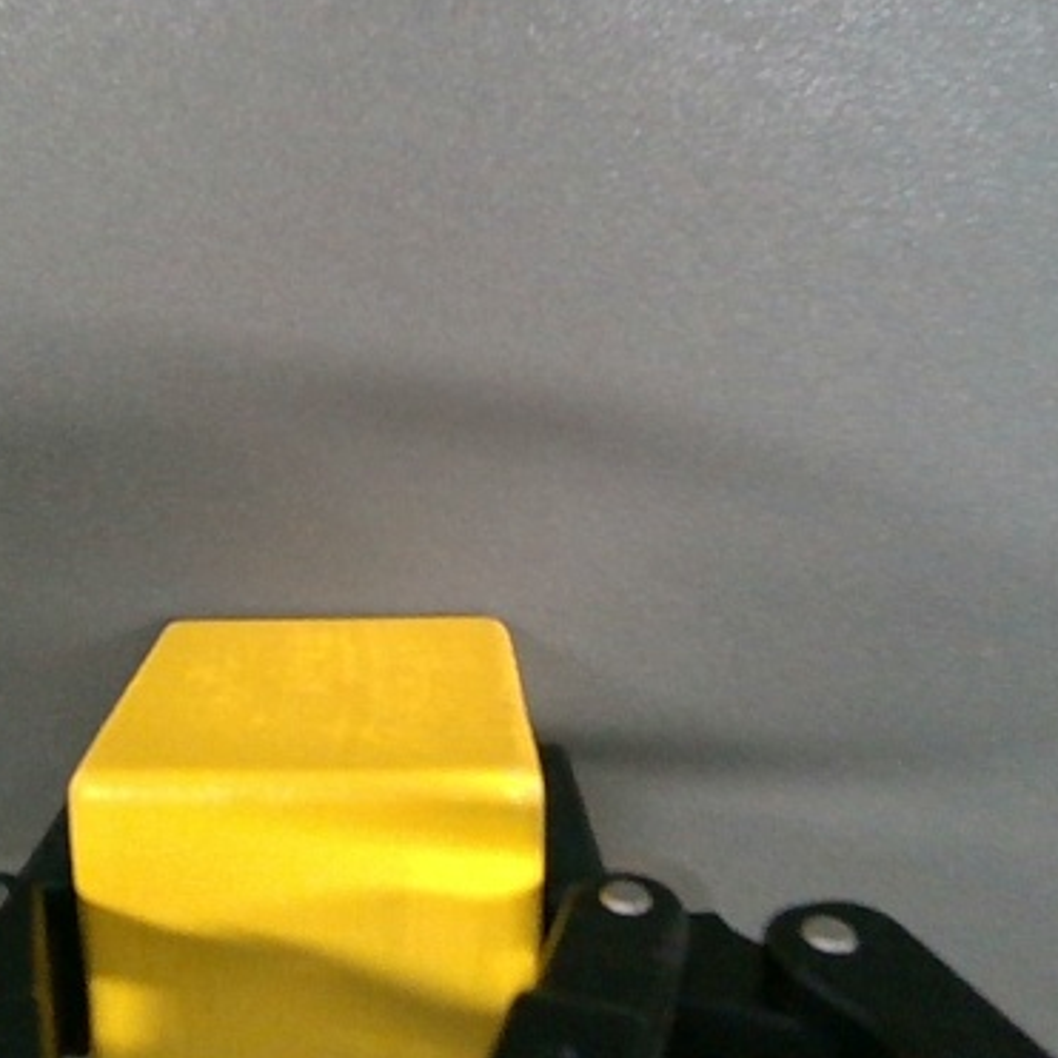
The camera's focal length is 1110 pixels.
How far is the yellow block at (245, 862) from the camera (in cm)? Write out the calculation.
True span ≈ 4.8 cm
Endpoints: (75, 862), (540, 862)
Span in pixels = 540 - 75 = 465 px
Depth = focal length · true span / span in pixels = 1110 · 4.8 / 465 = 11.5 cm
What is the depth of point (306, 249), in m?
0.153
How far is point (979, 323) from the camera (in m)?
0.152
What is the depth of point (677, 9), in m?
0.146
